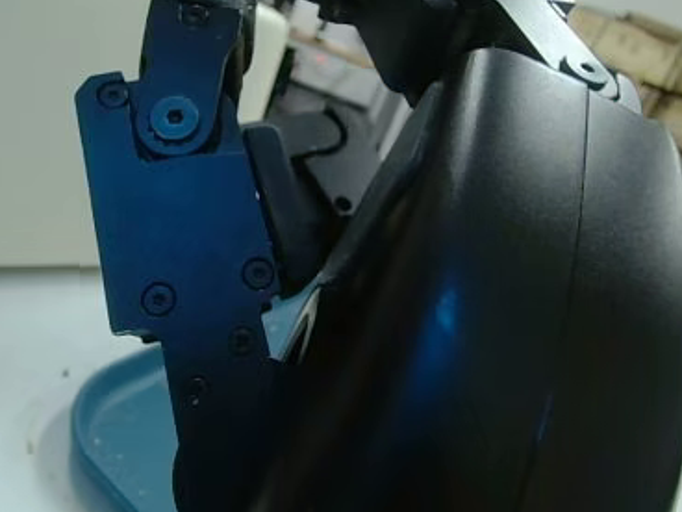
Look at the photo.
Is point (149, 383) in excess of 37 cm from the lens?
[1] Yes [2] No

[2] No

